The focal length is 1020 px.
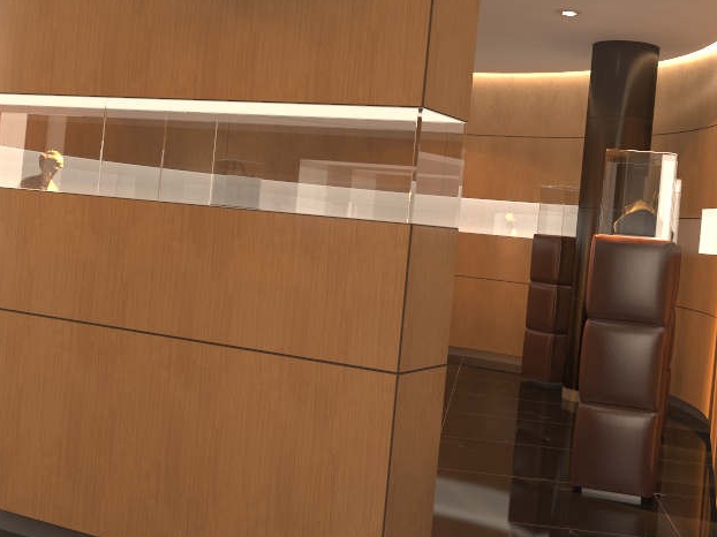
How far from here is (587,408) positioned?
589 cm

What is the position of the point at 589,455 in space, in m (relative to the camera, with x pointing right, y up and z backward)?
(1.33, -1.08, -5.87)

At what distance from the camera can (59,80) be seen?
4.30m

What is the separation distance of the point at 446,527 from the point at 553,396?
15.2 feet

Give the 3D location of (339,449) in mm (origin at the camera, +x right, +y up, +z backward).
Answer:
(-65, -635, -3632)

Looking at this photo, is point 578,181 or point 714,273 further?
point 578,181

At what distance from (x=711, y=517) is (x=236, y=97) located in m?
3.59

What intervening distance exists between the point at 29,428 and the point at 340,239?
5.46ft

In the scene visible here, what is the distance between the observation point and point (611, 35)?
29.2 feet

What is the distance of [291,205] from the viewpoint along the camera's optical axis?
374 centimetres

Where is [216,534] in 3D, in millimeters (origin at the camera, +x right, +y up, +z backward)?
(-526, -984, -3886)

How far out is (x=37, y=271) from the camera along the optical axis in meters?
4.34

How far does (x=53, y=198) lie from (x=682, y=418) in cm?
632

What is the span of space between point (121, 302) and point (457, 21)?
1717 millimetres

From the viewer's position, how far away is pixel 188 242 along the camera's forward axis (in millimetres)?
3962

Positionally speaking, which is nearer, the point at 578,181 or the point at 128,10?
the point at 128,10

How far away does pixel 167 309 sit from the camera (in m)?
4.01

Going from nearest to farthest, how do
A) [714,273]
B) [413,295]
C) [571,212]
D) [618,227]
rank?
[413,295] < [618,227] < [714,273] < [571,212]

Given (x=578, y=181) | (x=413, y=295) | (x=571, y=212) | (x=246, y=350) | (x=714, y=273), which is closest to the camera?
(x=413, y=295)

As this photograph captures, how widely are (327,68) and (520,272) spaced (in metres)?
8.16

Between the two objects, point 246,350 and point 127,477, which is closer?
point 246,350

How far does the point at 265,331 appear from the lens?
12.4 ft

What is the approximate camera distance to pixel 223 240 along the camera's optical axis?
3883mm
